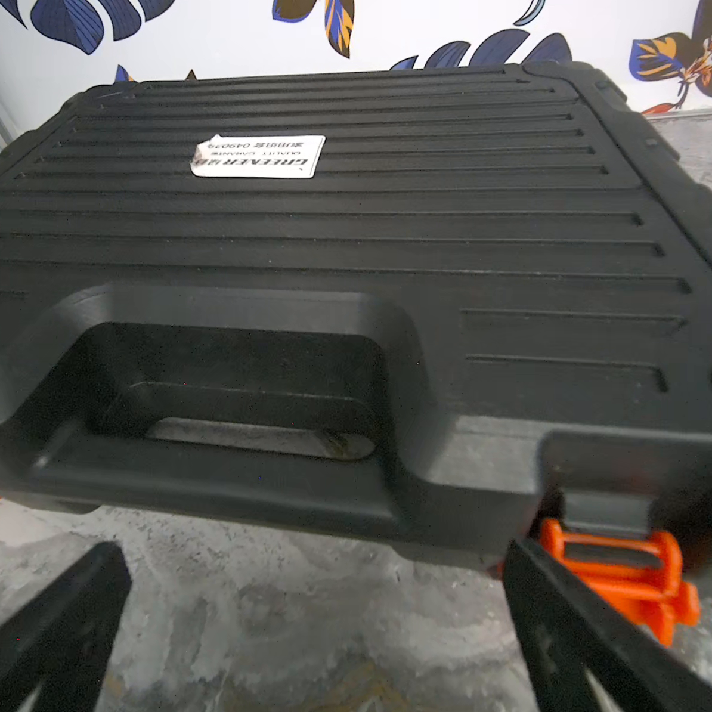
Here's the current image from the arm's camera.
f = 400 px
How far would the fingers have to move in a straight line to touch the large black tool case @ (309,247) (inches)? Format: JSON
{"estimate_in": 3.8}

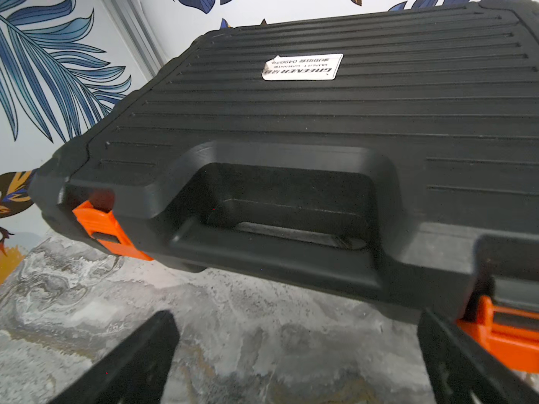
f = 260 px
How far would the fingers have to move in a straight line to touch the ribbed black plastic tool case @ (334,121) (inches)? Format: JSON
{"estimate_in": 4.1}

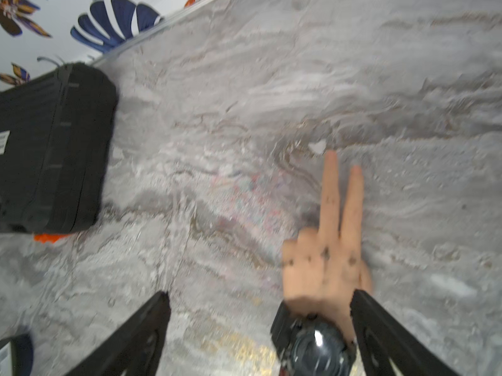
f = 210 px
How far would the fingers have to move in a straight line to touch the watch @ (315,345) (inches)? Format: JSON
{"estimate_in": 3.9}

